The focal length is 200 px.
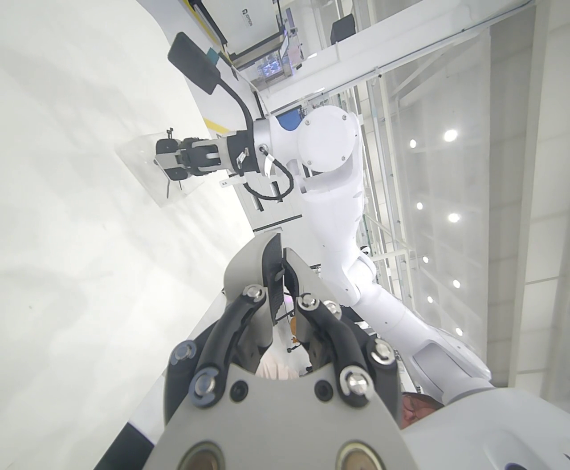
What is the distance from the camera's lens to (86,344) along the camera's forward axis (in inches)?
7.28

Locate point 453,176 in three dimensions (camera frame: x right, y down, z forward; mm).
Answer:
(2745, -957, 3110)

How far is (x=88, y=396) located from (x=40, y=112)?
27.5cm

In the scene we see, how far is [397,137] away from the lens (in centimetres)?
376.2

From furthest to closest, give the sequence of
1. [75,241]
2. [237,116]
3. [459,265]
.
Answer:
[459,265] → [237,116] → [75,241]

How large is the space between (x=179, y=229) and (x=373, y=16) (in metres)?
4.362

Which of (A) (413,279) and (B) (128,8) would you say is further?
(A) (413,279)

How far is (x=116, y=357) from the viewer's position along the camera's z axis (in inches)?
8.04

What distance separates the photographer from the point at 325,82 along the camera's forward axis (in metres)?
2.727

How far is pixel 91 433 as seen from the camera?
0.171m

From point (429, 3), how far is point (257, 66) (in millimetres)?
1989

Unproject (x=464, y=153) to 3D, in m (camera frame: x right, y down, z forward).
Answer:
(2.709, -1.227, 2.893)

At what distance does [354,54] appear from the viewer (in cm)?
253.1

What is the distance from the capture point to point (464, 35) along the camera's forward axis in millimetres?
2250

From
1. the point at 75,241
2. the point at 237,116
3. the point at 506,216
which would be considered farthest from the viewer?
the point at 506,216

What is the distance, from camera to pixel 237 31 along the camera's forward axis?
6.299ft

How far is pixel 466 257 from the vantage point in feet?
10.717

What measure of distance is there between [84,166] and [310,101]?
135.09 inches

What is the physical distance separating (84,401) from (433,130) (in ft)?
14.543

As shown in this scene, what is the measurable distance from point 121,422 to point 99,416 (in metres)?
0.027

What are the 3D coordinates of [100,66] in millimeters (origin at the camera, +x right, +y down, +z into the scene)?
(-249, -240, 280)

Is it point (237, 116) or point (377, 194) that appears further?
point (377, 194)

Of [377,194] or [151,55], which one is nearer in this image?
[151,55]
